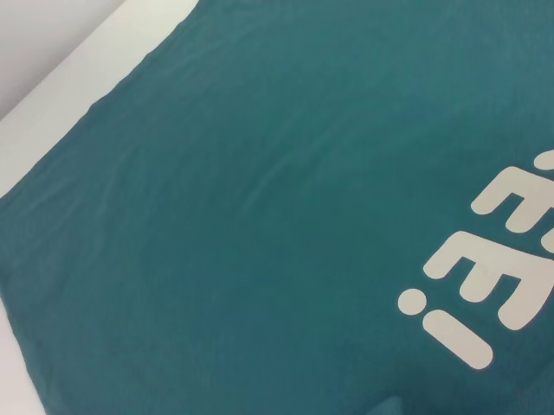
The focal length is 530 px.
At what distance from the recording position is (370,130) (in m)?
0.335

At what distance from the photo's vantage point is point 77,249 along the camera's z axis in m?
0.429

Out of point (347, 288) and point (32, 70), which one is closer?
point (347, 288)

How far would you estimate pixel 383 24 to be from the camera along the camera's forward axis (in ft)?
1.310

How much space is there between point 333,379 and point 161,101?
1.161 ft

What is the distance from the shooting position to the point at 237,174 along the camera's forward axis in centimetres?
38.0

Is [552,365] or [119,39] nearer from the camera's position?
[552,365]

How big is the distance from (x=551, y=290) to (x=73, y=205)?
0.392 meters

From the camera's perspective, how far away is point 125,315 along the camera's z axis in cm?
34.9

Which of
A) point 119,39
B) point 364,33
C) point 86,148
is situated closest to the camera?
point 364,33

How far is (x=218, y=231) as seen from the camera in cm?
35.2

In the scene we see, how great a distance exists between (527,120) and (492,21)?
0.316ft

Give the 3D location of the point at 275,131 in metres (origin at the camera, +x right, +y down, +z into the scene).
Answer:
(0.003, -0.058, 0.388)

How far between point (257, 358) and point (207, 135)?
0.710ft

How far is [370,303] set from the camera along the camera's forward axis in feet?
0.850

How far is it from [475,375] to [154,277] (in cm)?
21.7

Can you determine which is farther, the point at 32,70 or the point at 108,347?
the point at 32,70

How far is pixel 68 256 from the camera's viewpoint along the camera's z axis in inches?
16.90

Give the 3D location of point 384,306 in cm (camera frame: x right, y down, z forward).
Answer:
(5.4, 4.6, 25.4)

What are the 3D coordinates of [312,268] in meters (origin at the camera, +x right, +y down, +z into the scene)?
(0.023, 0.032, 0.292)

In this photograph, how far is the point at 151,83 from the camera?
552 mm

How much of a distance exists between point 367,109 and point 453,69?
0.057 metres

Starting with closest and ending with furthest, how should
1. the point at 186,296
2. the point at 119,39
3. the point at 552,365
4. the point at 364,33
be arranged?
the point at 552,365 < the point at 186,296 < the point at 364,33 < the point at 119,39
